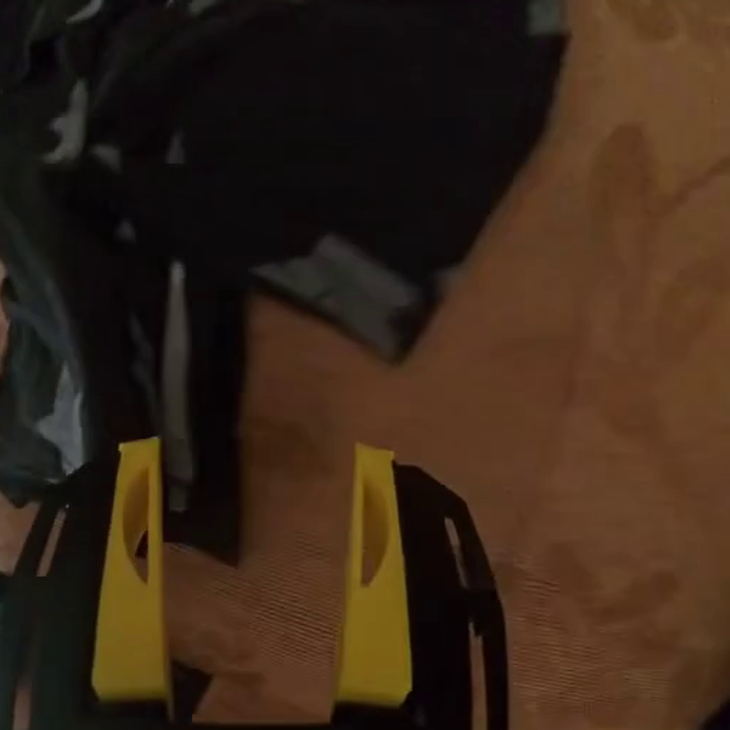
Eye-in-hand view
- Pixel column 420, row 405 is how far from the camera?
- 0.200 m
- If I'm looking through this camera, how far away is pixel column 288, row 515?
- 0.209 m
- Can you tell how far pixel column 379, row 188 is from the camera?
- 0.183 m
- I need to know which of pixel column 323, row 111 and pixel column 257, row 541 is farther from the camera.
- Pixel column 257, row 541
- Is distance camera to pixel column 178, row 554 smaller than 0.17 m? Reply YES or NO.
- NO
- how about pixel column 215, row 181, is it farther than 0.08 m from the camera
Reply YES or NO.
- YES
